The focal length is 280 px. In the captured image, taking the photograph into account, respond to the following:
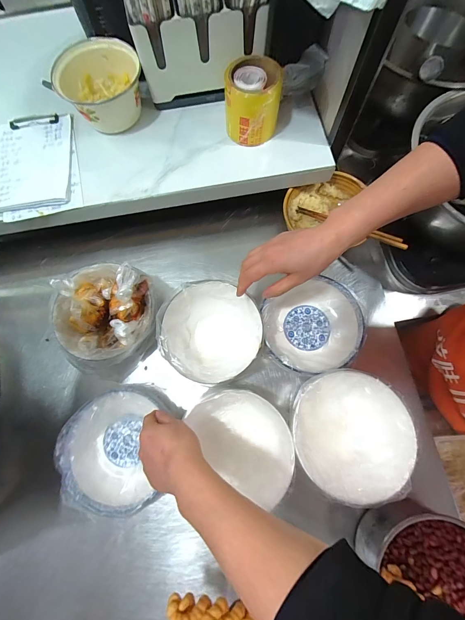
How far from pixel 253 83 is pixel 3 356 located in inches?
26.52

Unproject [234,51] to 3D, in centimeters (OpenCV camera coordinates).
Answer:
(0.4, -45.9, 48.2)

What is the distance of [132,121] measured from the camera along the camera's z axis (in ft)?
1.799

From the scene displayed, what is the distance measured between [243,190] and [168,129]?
0.659 ft

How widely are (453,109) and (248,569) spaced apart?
771 mm

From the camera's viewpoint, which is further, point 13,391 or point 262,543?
point 13,391

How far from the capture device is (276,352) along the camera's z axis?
0.491m

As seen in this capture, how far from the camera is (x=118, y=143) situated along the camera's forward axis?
1.830 feet

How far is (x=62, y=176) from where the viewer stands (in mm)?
535

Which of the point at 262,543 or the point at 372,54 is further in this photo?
the point at 372,54

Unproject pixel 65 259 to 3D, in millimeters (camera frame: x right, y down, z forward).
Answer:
(-376, -116, 621)

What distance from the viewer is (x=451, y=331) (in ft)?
1.741

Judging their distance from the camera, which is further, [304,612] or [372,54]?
[372,54]

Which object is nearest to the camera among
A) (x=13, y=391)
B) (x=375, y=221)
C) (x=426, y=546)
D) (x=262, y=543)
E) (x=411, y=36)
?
(x=262, y=543)

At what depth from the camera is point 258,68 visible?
1.487 feet

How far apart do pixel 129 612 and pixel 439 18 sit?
4.184 ft

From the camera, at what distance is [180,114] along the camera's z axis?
1.863ft

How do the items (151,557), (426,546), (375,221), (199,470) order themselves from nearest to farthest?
(199,470), (375,221), (426,546), (151,557)

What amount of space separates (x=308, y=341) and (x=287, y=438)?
178 millimetres

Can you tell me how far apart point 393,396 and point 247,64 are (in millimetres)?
589

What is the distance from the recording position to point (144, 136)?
0.558 metres

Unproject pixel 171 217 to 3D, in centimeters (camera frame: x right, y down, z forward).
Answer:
(-13.4, -20.3, 60.5)

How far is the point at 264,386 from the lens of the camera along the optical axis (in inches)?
21.23
